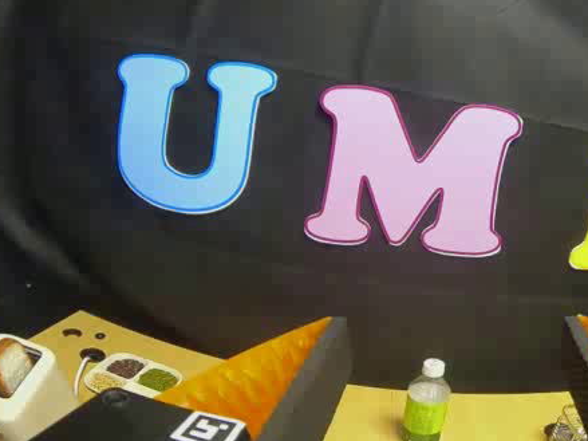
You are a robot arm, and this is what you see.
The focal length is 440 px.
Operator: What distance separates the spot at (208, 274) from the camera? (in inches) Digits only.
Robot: 25.3
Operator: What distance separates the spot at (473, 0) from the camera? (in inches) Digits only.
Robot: 18.1
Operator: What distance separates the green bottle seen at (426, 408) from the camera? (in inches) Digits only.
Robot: 15.0
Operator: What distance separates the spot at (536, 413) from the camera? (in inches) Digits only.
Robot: 16.4
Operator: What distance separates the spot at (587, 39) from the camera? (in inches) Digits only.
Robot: 17.2
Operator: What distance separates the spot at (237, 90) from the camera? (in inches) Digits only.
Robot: 21.9
